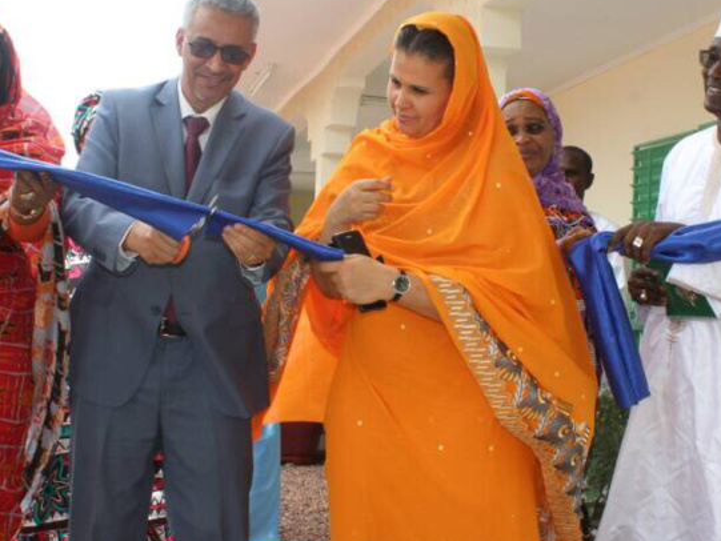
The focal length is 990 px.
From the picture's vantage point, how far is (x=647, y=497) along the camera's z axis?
279 cm

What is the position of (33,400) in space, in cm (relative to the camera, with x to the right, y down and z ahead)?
(-90, 36, 275)

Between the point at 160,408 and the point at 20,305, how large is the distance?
1.77 feet

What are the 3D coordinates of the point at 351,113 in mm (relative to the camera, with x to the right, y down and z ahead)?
(-97, -1659, 10449)

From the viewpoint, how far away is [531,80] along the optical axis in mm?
11291

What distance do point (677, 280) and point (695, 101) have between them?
657 cm

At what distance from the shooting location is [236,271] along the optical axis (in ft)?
8.56

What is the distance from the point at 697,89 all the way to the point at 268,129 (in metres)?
6.89

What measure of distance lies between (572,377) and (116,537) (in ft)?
4.09

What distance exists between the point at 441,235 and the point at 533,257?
0.25 m

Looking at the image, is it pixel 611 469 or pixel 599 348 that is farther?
pixel 611 469

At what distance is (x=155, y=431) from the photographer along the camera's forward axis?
2574 millimetres

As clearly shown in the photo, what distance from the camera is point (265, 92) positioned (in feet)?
44.5

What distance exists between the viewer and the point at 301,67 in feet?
38.6

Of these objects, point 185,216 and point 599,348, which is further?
point 599,348

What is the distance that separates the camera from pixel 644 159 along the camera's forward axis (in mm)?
9460

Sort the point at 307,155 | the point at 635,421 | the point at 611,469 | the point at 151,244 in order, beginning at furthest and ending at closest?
the point at 307,155 → the point at 611,469 → the point at 635,421 → the point at 151,244

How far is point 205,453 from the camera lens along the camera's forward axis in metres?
2.56

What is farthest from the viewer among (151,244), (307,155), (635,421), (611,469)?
(307,155)

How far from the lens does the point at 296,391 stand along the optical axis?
285 cm

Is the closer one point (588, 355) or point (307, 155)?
point (588, 355)

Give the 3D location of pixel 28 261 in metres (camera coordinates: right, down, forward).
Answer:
(-0.93, -0.02, 2.77)

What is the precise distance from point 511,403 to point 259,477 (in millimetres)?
2612
